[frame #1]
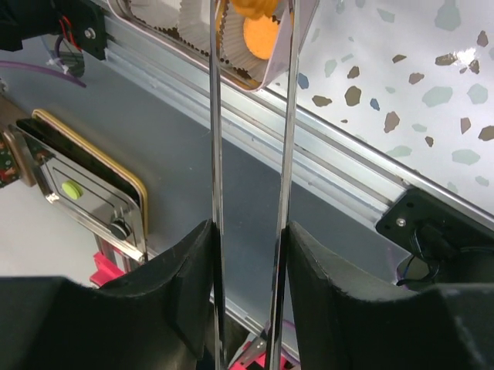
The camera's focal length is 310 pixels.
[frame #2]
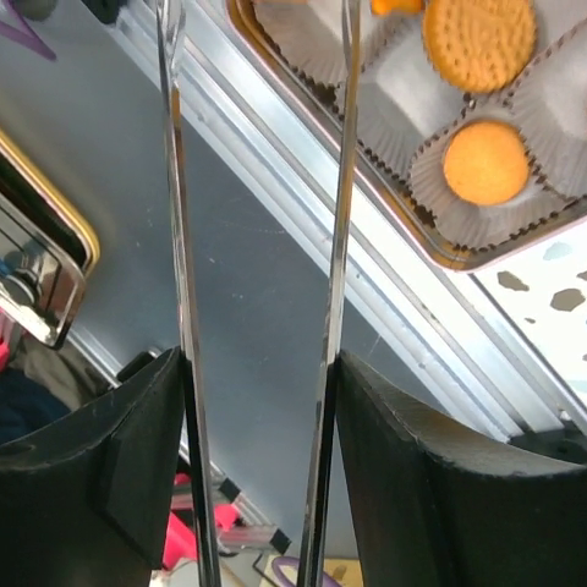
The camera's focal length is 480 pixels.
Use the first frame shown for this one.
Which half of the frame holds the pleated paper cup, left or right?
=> left
